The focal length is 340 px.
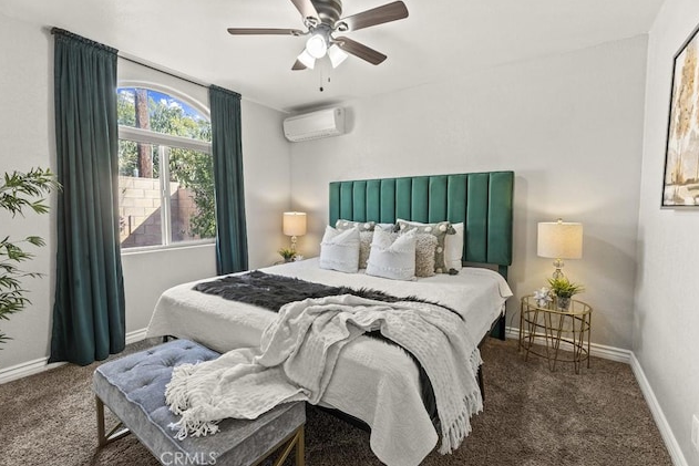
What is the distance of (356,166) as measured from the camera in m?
4.15

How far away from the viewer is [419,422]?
4.39ft

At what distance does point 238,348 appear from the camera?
196 cm

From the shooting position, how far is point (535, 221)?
3073mm

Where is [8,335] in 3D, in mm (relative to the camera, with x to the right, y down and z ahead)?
(-2469, 745, 2425)

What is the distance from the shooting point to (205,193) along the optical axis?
383 centimetres

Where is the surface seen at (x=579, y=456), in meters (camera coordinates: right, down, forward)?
(1.16, 1.12, 1.70)

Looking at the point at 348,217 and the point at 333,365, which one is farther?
the point at 348,217

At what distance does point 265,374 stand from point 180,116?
10.3 ft

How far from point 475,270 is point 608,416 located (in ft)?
4.48

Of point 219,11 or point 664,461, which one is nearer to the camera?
point 664,461

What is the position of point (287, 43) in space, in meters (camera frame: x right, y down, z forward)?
(-0.51, -1.56, 2.76)

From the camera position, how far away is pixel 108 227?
9.33 feet

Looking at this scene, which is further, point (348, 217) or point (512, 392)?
point (348, 217)

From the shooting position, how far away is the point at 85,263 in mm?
2705

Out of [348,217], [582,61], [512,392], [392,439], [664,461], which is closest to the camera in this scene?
[392,439]

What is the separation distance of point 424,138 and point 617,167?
170 centimetres

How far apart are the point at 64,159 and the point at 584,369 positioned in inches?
171

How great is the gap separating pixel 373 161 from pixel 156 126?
91.6 inches

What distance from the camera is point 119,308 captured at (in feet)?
9.57

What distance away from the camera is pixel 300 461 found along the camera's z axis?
147cm

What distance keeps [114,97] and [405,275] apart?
2.92 metres

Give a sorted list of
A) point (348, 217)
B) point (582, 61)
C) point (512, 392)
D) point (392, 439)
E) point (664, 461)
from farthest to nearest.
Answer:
point (348, 217)
point (582, 61)
point (512, 392)
point (664, 461)
point (392, 439)
